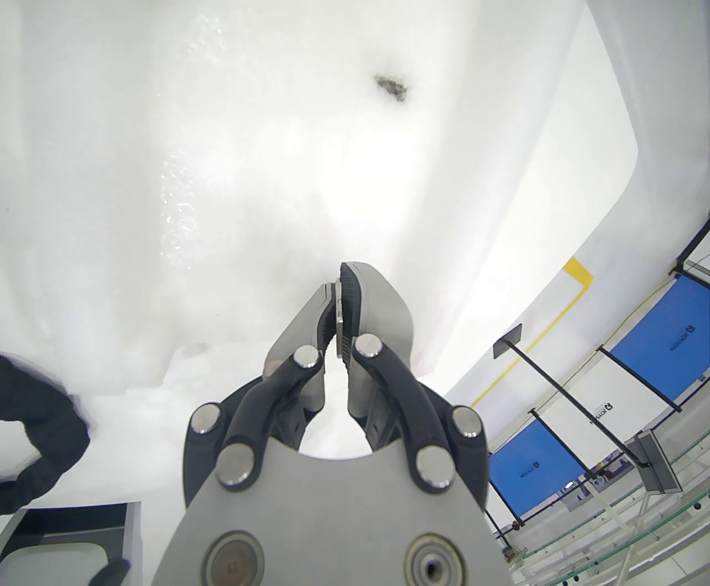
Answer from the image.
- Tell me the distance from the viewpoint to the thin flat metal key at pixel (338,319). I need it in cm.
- 11.3 cm
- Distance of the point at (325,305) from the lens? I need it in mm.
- 112 mm
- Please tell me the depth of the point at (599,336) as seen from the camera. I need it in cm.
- 334.7 cm
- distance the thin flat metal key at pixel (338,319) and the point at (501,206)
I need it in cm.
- 20.9 cm
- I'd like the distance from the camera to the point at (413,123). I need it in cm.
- 15.4 cm
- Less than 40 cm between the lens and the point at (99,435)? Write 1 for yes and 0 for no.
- 1
